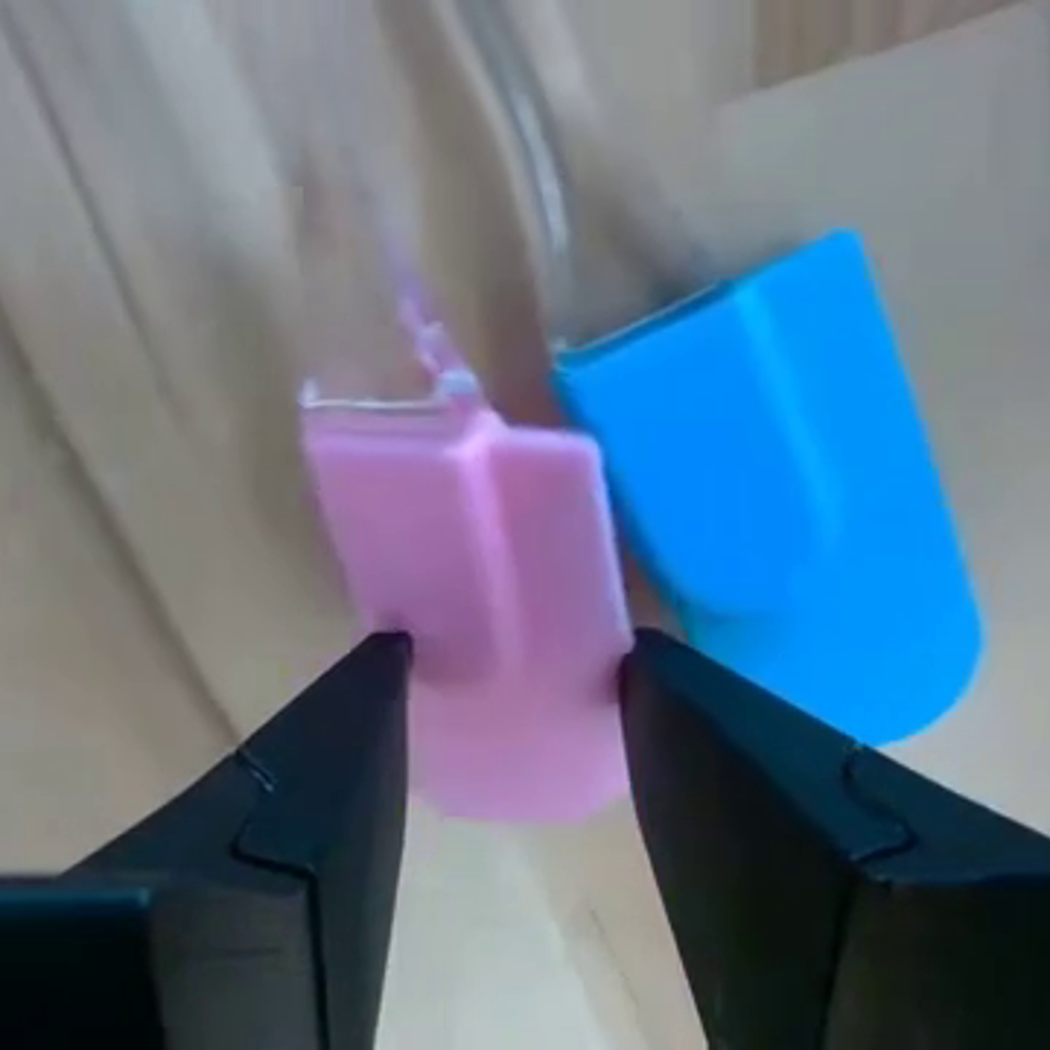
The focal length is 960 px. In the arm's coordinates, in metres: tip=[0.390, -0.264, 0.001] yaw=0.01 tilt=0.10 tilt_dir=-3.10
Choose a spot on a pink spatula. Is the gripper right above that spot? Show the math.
Pink spatula: at (488, 587)
Going straight down, the gripper lands at: (532, 680)
Gap right in the image ≈ -0.005 m
Gap up in the image ≈ 0.014 m
Image right, in the arm's axes = (cos(yaw), sin(yaw)) = (cos(0.01), sin(0.01)) = (1.000, 0.010)
Image up, in the arm's axes = (-sin(yaw), cos(yaw)) = (-0.010, 1.000)
Move = gap right × image right + gap up × image up = -0.005 × (1.000, 0.010) + 0.014 × (-0.010, 1.000) = (-0.005, 0.014) m
Goal = tip + move = (0.390, -0.264) + (-0.005, 0.014) = (0.385, -0.250) m
Length of the move = √((-0.005)² + 0.014²) = 0.015 m
Lined up (within 0.02 m)? 0.015 < 0.02, so yes
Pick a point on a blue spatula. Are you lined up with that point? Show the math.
Blue spatula: at (780, 482)
Going straight down, the gripper lands at: (532, 680)
Gap right in the image ≈ 0.025 m
Gap up in the image ≈ 0.025 m
Image right, in the arm's axes = (cos(yaw), sin(yaw)) = (cos(0.01), sin(0.01)) = (1.000, 0.010)
Image up, in the arm's axes = (-sin(yaw), cos(yaw)) = (-0.010, 1.000)
Move = gap right × image right + gap up × image up = 0.025 × (1.000, 0.010) + 0.025 × (-0.010, 1.000) = (0.025, 0.025) m
Goal = tip + move = (0.390, -0.264) + (0.025, 0.025) = (0.415, -0.239) m
Length of the move = √(0.025² + 0.025²) = 0.035 m
Lined up (within 0.02 m)? 0.035 ≥ 0.02, so no
